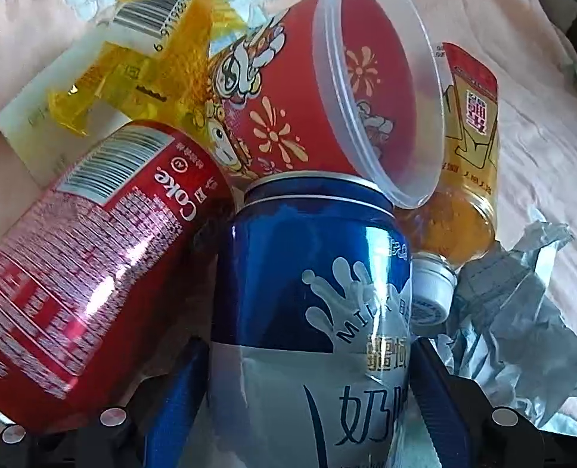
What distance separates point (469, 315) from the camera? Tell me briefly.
13.6 centimetres.

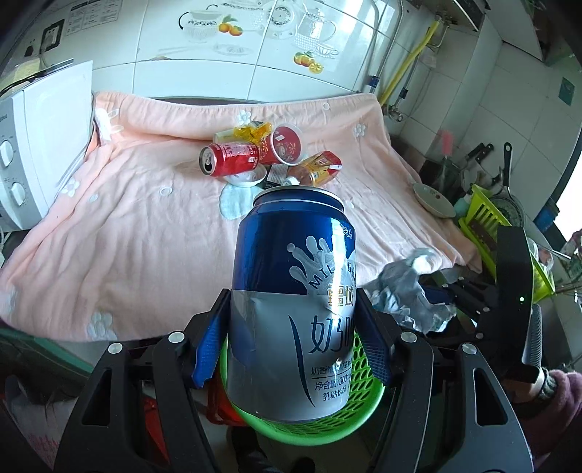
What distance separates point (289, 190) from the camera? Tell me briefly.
10.9 centimetres.

